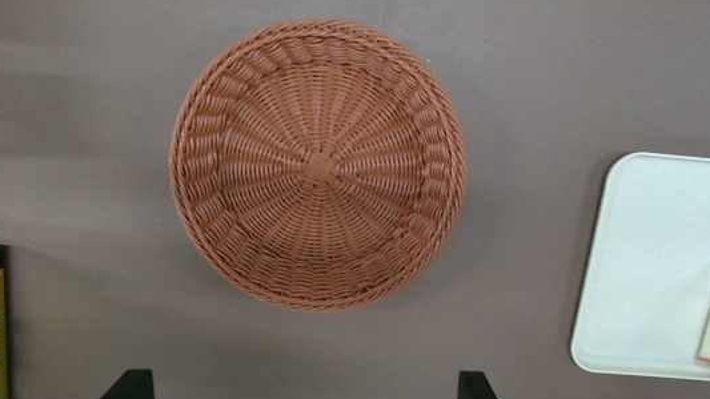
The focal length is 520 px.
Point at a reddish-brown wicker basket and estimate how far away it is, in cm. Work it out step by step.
Position in the image: (320, 156)
Edge pixels: (171, 165), (465, 165)
Span in pixels = 465 − 171 = 294 px
Real span ≈ 28.9 cm
Depth = focal length × real span / span in pixels = 520 × 28.9 / 294 = 51.1 cm
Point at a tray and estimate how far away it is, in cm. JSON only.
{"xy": [674, 212], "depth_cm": 57.5}
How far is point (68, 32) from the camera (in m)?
0.531
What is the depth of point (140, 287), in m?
0.599
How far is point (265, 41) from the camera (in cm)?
48.1
